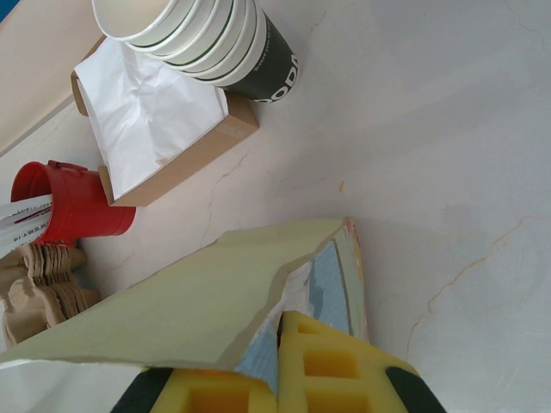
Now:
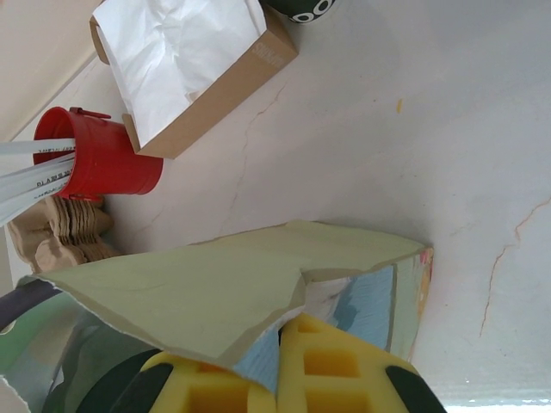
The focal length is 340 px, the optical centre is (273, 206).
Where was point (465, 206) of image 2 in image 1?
[390, 279]
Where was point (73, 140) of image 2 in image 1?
[50, 196]
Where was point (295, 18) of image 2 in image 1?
[257, 101]
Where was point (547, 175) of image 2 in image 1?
[452, 260]
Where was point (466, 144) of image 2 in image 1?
[393, 227]
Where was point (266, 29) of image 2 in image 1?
[228, 114]
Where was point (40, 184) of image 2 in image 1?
[17, 239]
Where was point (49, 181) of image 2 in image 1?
[26, 235]
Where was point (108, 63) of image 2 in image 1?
[86, 114]
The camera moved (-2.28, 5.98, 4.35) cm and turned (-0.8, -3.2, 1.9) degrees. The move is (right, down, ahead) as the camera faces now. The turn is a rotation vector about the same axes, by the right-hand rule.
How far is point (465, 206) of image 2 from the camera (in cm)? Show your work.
In image 1: (390, 279)
Lens distortion: small
With the camera's turn undone = (390, 279) rotated by (0.8, 3.2, -1.9) degrees = (414, 271)
Shift in y = 271 - 206 = 65 px
Pixels from centre = 271 - 206 = 65 px
Depth = (focal length * move down - pixels from centre * move ahead) / shift = (340 * 5.98 - 65 * 4.35) / 65 = (2033.2 - 282.75) / 65 = 1750.45 / 65 = 26.9 cm
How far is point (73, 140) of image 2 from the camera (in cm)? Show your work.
In image 1: (50, 196)
Lens distortion: small
With the camera's turn undone = (50, 196) rotated by (0.8, 3.2, -1.9) degrees = (76, 199)
Shift in y = 199 - 140 = 59 px
Pixels from centre = 199 - 206 = -7 px
Depth = (focal length * move down - pixels from centre * move ahead) / shift = (340 * 5.98 - (-7) * 4.35) / 59 = (2033.2 - (-30.45)) / 59 = 2063.65 / 59 = 35.0 cm
